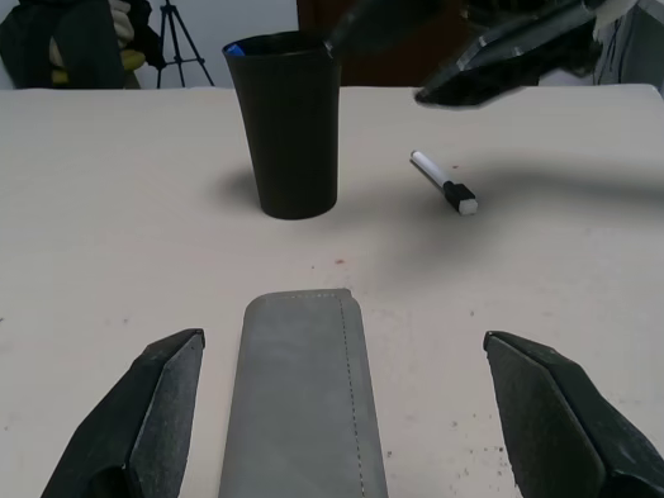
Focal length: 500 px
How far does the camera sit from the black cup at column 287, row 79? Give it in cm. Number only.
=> 30.1
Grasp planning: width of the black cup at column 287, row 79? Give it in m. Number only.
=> 0.063
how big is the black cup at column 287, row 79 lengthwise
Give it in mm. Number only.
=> 133
